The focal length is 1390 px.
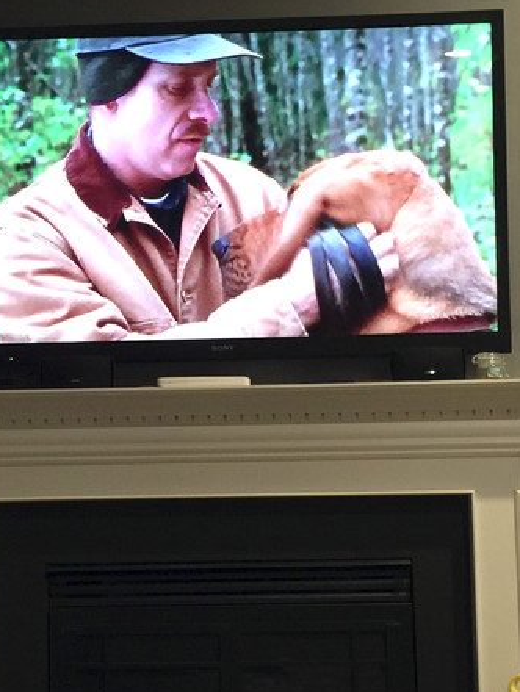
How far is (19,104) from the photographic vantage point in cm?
299

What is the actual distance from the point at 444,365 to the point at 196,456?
552mm

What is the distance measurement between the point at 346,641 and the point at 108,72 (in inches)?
51.7

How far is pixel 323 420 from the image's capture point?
2916mm

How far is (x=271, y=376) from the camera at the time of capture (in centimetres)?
300

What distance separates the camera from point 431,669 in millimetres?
2902

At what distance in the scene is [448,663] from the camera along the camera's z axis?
2.90 metres

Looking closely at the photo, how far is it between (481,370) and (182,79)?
0.88 m

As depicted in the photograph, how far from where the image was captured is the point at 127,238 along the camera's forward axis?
9.67 ft

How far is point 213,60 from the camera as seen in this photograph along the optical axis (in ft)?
9.82

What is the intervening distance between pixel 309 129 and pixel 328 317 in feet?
1.32

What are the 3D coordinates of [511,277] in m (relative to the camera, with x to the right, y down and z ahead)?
(0.54, -0.14, 3.02)

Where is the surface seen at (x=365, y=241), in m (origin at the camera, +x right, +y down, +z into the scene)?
(0.22, -0.22, 2.95)

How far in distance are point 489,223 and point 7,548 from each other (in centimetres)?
123

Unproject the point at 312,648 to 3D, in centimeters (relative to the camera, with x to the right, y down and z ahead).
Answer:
(11, 64, 293)

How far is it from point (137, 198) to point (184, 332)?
1.00ft

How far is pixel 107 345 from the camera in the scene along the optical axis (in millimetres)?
2917

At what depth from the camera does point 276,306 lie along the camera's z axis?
115 inches
